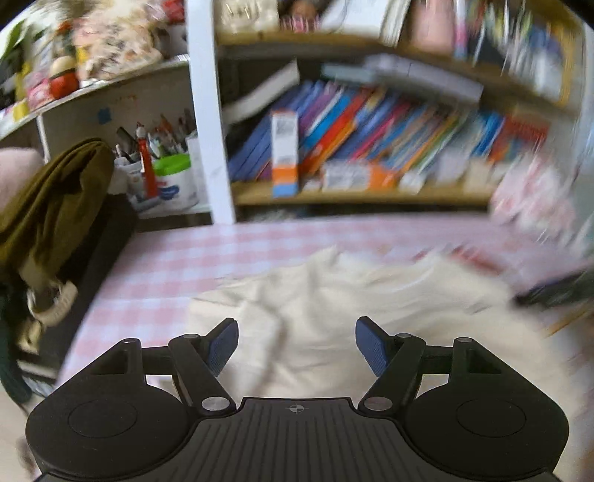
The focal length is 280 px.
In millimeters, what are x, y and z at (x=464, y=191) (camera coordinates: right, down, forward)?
(381, -148, 542)

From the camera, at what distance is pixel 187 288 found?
0.361 m

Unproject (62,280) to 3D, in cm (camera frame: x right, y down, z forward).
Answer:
(-33.0, 3.5, 28.6)

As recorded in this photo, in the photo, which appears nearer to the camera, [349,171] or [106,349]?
[106,349]

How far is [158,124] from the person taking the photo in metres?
0.563

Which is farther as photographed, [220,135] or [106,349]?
[220,135]

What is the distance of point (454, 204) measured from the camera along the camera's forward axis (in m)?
0.537

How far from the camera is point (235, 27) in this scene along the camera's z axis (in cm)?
29.6

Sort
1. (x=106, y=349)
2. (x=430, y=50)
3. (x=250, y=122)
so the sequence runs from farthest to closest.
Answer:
1. (x=250, y=122)
2. (x=430, y=50)
3. (x=106, y=349)

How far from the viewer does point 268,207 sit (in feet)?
1.696

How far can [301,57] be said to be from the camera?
1.319 ft

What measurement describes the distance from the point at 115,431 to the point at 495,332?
383 mm

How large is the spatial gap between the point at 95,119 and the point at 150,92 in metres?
0.190

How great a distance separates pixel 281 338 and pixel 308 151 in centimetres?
35.0

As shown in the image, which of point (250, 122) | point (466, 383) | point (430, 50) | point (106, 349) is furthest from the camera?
point (250, 122)

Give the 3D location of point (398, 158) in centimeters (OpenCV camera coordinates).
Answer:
(20.8, -20.2, 52.5)

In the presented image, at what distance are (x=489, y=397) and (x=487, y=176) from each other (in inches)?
25.14

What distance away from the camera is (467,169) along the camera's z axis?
0.523 m

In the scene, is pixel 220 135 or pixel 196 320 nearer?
pixel 196 320

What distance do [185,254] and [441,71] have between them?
1.781 feet

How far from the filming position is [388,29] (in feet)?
0.945

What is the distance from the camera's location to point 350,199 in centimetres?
49.5

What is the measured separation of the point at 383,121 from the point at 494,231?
0.330 metres
